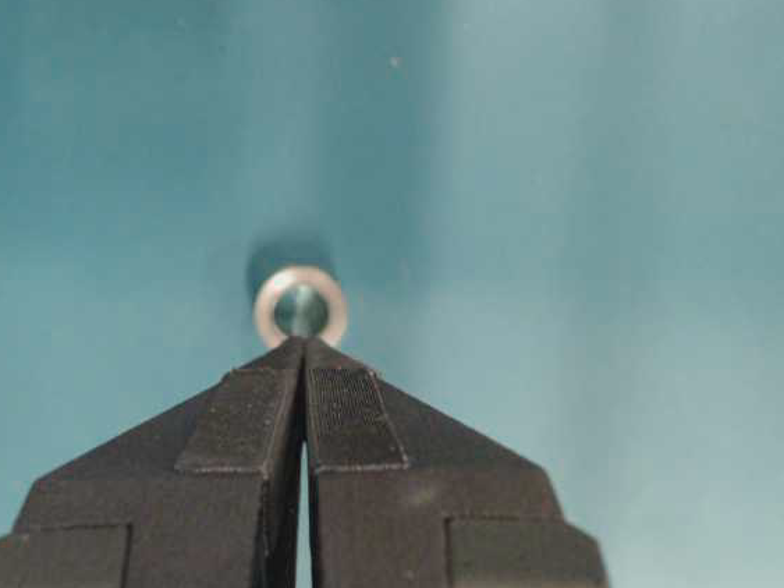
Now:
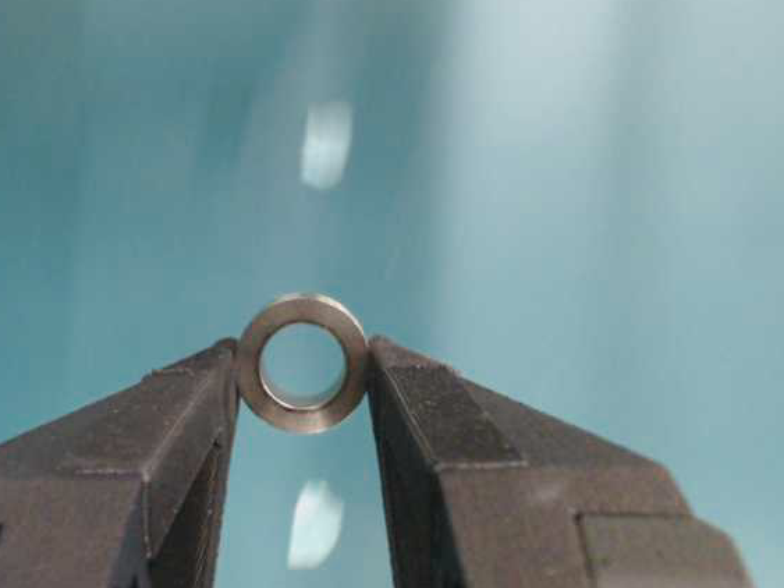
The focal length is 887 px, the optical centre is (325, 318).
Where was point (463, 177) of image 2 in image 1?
[472, 33]
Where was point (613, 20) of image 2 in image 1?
out of view
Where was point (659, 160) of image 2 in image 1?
[675, 17]
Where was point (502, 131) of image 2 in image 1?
out of view
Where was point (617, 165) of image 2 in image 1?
[631, 21]
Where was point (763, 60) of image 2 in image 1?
out of view
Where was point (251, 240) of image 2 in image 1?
[258, 98]
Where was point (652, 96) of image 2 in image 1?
out of view
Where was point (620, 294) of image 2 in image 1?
[620, 157]
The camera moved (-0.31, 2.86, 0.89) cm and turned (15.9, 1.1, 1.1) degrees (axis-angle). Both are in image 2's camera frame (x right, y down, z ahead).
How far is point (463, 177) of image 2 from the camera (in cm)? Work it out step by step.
Match in image 1: (472, 33)
Lens distortion: small
With the camera's turn undone = (472, 33) rotated by (-15.9, -1.1, -1.1) degrees = (445, 286)
Shift in y = 286 - 177 = 109 px
Pixels from centre = 286 - 318 = -32 px
Depth = (focal length * move down - pixels from centre * move ahead) / shift = (887 * 2.86 - (-32) * 0.89) / 109 = (2536.82 - (-28.48)) / 109 = 2565.3 / 109 = 23.5 cm
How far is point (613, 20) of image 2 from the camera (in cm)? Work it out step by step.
Match in image 1: out of view, so can't triangulate
Depth ~ 24.7 cm
